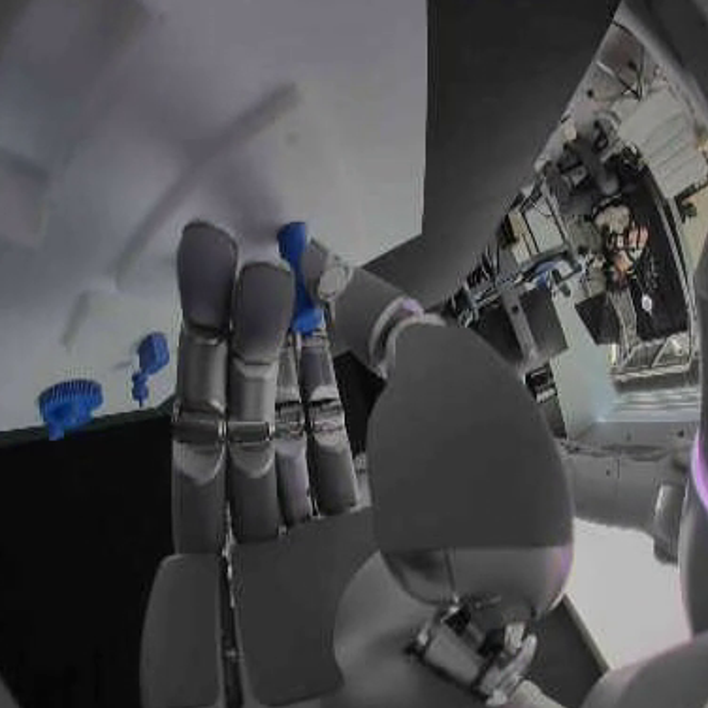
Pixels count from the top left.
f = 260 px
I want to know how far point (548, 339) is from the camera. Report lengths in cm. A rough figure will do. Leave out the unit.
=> 101
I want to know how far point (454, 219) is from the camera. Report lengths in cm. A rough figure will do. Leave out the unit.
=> 22
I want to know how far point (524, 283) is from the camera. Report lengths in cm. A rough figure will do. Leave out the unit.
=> 111
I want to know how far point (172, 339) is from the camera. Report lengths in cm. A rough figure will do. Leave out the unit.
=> 17
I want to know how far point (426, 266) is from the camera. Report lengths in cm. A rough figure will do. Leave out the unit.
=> 31
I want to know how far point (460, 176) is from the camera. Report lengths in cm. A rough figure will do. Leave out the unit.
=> 16
